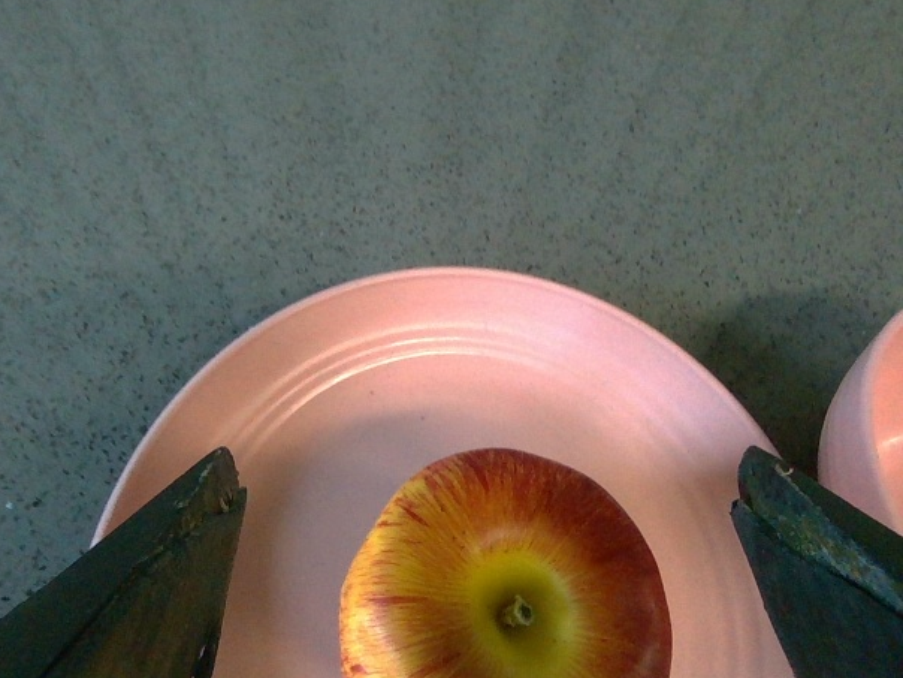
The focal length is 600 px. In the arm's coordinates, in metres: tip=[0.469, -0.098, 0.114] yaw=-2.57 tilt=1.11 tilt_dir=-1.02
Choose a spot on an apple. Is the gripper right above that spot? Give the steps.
Apple: at (507, 575)
Spot straight below the gripper: (457, 506)
Offset right in the image ~ 0.009 m
Offset up in the image ~ -0.013 m
Image right, in the arm's axes = (cos(yaw), sin(yaw)) = (cos(-2.57), sin(-2.57)) = (-0.841, -0.541)
Image up, in the arm's axes = (-sin(yaw), cos(yaw)) = (0.541, -0.841)
Move = offset right * image right + offset up * image up = 0.009 * (-0.841, -0.541) + (-0.013) * (0.541, -0.841) = (-0.015, 0.006) m
New position = tip + move = (0.469, -0.098) + (-0.015, 0.006) = (0.454, -0.092) m
Distance to move = sqrt((-0.015)**2 + 0.006**2) = 0.016 m
Lined up (within 0.02 m)? 0.016 < 0.02, so yes
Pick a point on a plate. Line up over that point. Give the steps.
Plate: at (395, 368)
Spot straight below the gripper: (457, 506)
Offset right in the image ~ -0.013 m
Offset up in the image ~ 0.064 m
Image right, in the arm's axes = (cos(yaw), sin(yaw)) = (cos(-2.57), sin(-2.57)) = (-0.841, -0.541)
Image up, in the arm's axes = (-sin(yaw), cos(yaw)) = (0.541, -0.841)
Move = offset right * image right + offset up * image up = -0.013 * (-0.841, -0.541) + 0.064 * (0.541, -0.841) = (0.046, -0.047) m
New position = tip + move = (0.469, -0.098) + (0.046, -0.047) = (0.515, -0.145) m
Distance to move = sqrt(0.046**2 + (-0.047)**2) = 0.066 m
Lined up already (within 0.02 m)? 0.066 >= 0.02, so no
